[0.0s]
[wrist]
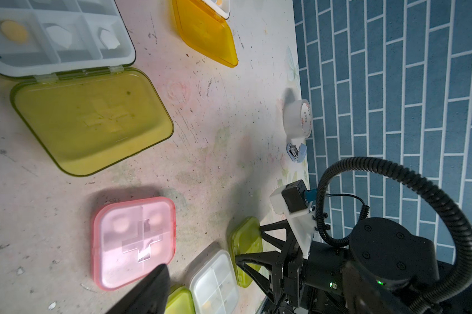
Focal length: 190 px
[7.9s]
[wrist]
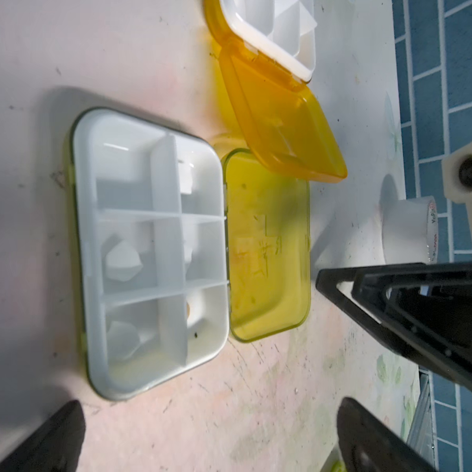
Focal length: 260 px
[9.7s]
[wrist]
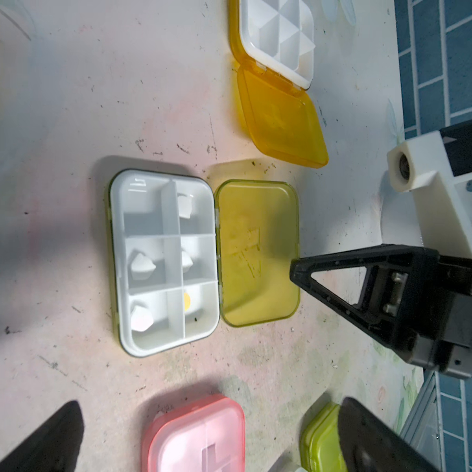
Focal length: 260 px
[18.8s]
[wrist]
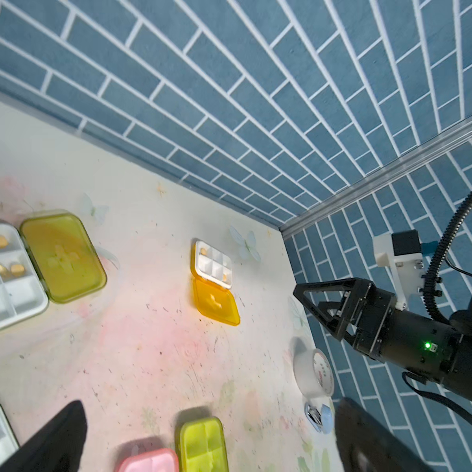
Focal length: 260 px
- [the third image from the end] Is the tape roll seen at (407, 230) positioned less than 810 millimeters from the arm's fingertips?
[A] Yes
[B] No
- A
